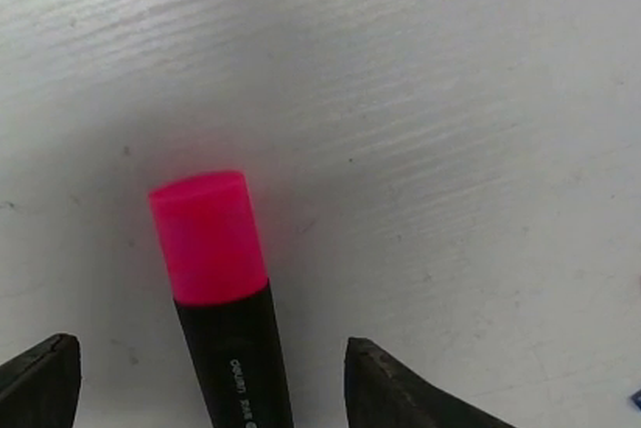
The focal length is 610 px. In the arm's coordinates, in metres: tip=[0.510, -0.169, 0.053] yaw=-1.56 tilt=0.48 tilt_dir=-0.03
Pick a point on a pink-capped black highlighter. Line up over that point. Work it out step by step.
Pink-capped black highlighter: at (240, 400)
Going straight down, the gripper lands at: (210, 311)
Offset right in the image ≈ 0.009 m
Offset up in the image ≈ -0.032 m
Image right, in the arm's axes = (cos(yaw), sin(yaw)) = (cos(-1.56), sin(-1.56)) = (0.011, -1.000)
Image up, in the arm's axes = (-sin(yaw), cos(yaw)) = (1.000, 0.011)
Move = offset right × image right + offset up × image up = 0.009 × (0.011, -1.000) + (-0.032) × (1.000, 0.011) = (-0.032, -0.009) m
New position = tip + move = (0.510, -0.169) + (-0.032, -0.009) = (0.478, -0.178) m
Length of the move = √((-0.032)² + (-0.009)²) = 0.033 m
Lined up to begin with (within 0.02 m)? 0.033 ≥ 0.02, so no
